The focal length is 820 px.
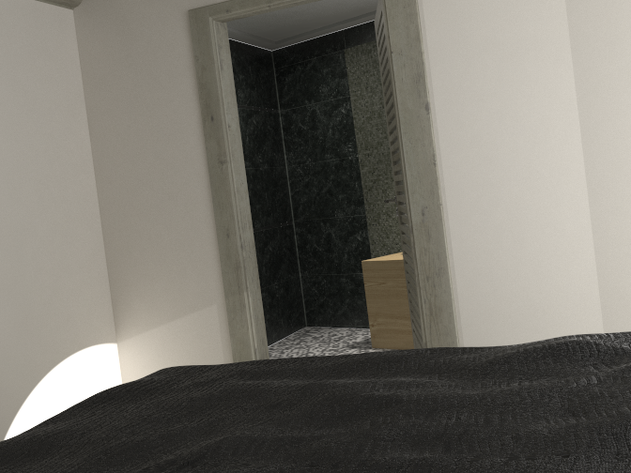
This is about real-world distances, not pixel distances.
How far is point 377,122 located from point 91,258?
9.66ft

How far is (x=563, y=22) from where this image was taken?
399cm

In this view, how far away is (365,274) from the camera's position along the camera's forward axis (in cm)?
681

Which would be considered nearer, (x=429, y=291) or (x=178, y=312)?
(x=429, y=291)

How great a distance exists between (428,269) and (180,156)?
1.77m

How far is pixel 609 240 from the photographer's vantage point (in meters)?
4.00

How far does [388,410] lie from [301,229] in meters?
6.35

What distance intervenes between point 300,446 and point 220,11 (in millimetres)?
3581

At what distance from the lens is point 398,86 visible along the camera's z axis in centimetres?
437

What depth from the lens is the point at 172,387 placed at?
2.71 meters

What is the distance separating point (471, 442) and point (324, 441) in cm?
34

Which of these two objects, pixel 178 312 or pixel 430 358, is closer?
pixel 430 358

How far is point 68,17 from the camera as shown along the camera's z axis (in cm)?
548

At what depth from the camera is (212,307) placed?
205 inches

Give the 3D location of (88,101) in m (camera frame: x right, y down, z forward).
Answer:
(-1.44, -0.87, 5.55)

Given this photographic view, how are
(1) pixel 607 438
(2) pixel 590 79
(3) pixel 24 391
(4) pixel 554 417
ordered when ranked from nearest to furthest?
(1) pixel 607 438
(4) pixel 554 417
(2) pixel 590 79
(3) pixel 24 391

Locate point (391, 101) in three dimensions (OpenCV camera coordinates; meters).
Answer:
(0.45, -0.80, 4.86)

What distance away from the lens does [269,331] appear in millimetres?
7683

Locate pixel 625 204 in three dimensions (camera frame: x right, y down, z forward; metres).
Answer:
(1.55, -0.16, 3.93)

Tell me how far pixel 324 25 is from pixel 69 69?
107 inches

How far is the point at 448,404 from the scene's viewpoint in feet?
6.43

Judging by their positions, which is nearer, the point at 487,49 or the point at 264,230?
the point at 487,49

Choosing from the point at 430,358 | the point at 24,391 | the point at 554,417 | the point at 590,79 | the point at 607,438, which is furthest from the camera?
the point at 24,391
